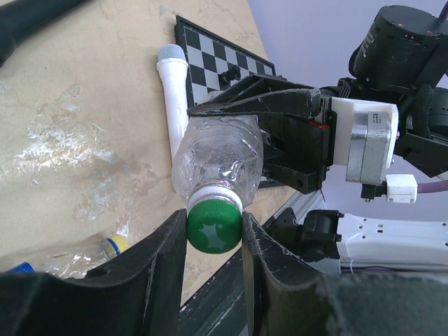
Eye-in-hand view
- If depth keying removed only the more distant of the white microphone seen at (171, 63) and the green cap seen at (213, 223), would the green cap seen at (213, 223) disappear from the picture?
Options: no | yes
- no
- If only the gripper can be moved, which way, left or right, should it go in the camera image to line up with the black microphone seen at (22, 17)?
Options: left | right
- left
- Suppose something hits the black microphone seen at (22, 17) on the side opposite the green cap seen at (213, 223). Does the black microphone seen at (22, 17) move right or left in the image?
Options: left | right
- right
- If a portrait-mode effect kept the foreground crisp and blurred the background, which of the black microphone seen at (22, 17) or the green cap seen at (213, 223) would end up blurrier?
Options: the green cap | the black microphone
- the black microphone
- If the camera moved only as far as the white microphone seen at (171, 63) is away, would it still fall short of the black microphone seen at (22, 17)?
Options: yes | no
- no
- If this photo were flipped horizontally, would the white microphone seen at (171, 63) appear on the right or left side of the gripper?
Options: left | right
- right
